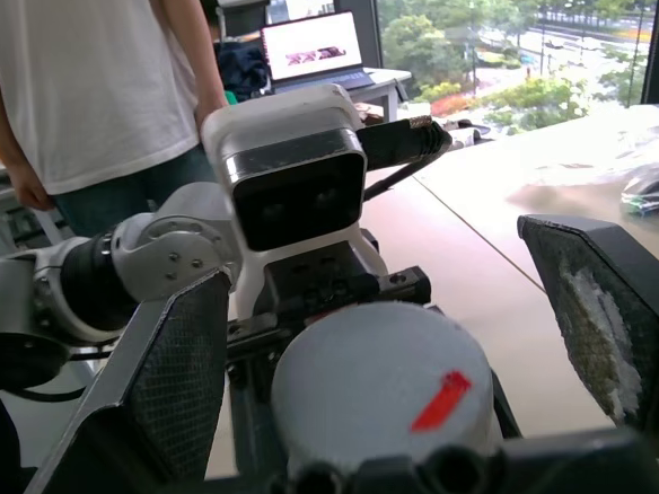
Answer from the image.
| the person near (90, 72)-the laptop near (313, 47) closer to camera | person |
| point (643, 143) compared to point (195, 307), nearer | point (195, 307) |
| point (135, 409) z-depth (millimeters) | 63 |
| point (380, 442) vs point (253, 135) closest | point (380, 442) |
